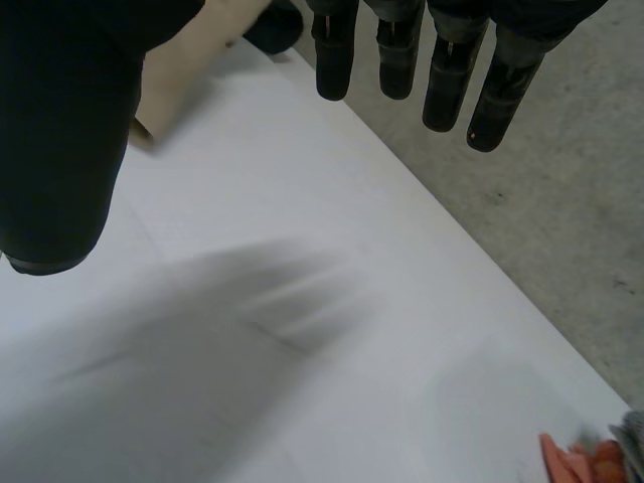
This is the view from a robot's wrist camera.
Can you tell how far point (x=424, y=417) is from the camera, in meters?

I'd estimate 0.261 m.

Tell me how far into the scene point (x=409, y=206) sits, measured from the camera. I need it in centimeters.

54.6 cm from the camera.

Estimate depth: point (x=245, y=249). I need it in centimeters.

Roughly 26.6 cm from the viewpoint.

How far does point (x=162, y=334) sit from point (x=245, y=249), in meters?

Just about 0.091 m.

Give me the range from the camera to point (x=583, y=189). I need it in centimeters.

It's 56.1 cm away.

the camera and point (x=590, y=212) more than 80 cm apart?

No.

